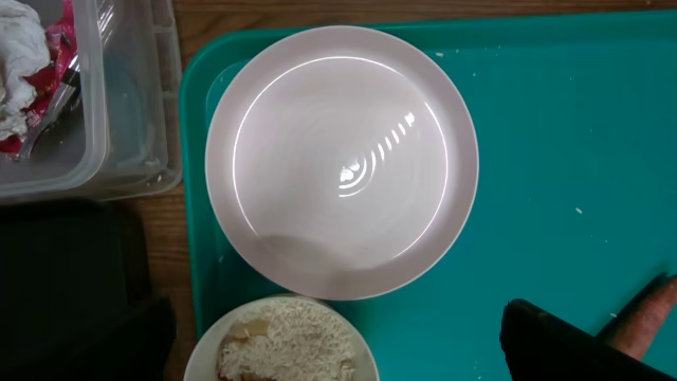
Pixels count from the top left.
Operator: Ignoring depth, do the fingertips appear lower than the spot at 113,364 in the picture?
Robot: Nope
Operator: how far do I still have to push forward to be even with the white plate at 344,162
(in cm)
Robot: Approximately 16.4 cm
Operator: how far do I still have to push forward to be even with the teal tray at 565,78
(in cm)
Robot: Approximately 20.4 cm
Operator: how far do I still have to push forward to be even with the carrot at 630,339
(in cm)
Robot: Approximately 10.5 cm
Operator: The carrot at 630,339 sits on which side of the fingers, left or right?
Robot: Right
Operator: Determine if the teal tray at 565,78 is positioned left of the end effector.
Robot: Nope
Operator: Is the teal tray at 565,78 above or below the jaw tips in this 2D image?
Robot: Above
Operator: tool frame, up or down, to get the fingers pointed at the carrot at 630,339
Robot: Down
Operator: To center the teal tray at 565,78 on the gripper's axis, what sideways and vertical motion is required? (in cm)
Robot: Right: 17.5 cm / up: 3.5 cm
